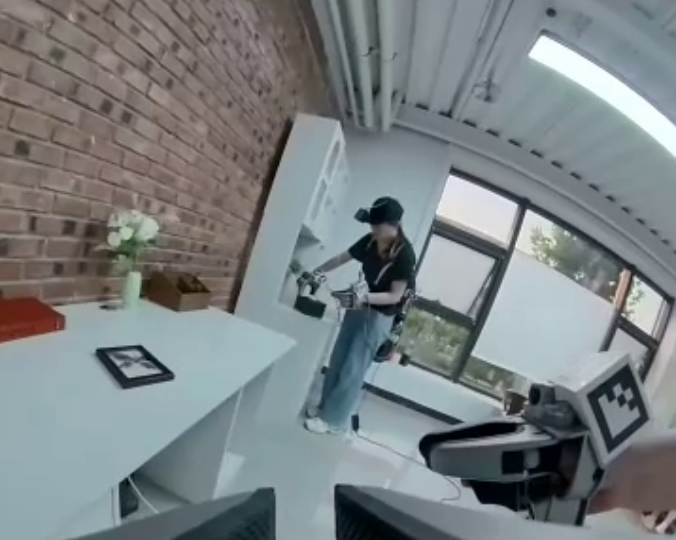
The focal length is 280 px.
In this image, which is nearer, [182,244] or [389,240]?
[182,244]

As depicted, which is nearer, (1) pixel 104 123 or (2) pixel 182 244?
(1) pixel 104 123

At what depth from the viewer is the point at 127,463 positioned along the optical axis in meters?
0.257

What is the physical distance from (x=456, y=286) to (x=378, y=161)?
1.514m

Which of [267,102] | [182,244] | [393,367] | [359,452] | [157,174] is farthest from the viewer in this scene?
[393,367]

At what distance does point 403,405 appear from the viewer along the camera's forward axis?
2.837 metres

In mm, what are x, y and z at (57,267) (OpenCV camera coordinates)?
(-760, -57, 584)

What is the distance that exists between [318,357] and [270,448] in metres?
0.609

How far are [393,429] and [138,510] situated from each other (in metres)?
2.038

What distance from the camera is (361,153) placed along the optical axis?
2942mm

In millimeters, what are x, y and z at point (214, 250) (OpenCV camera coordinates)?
(-624, -120, 1399)

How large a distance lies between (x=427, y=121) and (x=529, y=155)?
105.3cm

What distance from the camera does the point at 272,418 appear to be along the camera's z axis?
1619 mm

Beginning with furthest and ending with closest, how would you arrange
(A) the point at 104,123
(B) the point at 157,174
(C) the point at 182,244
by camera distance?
(C) the point at 182,244, (B) the point at 157,174, (A) the point at 104,123

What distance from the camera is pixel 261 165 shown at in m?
1.615

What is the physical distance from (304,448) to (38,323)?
1529mm

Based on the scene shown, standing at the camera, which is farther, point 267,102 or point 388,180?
point 388,180

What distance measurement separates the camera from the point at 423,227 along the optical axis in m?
2.853

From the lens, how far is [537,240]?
9.824 ft

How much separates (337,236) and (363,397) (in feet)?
5.335

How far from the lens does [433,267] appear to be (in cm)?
309.5

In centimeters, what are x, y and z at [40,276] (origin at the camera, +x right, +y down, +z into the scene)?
(-77.5, -3.5, 53.4)

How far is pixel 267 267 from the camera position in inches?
65.24
